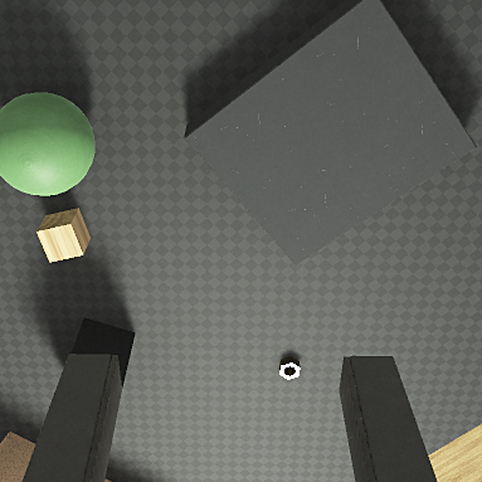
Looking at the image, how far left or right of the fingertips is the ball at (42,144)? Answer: 11.4 centimeters left
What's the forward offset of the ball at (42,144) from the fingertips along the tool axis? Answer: 25.1 centimeters
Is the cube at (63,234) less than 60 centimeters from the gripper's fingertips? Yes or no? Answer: Yes
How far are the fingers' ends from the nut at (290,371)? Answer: 41.7 centimeters
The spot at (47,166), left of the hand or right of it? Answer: Left
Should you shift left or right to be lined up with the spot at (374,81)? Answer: Right
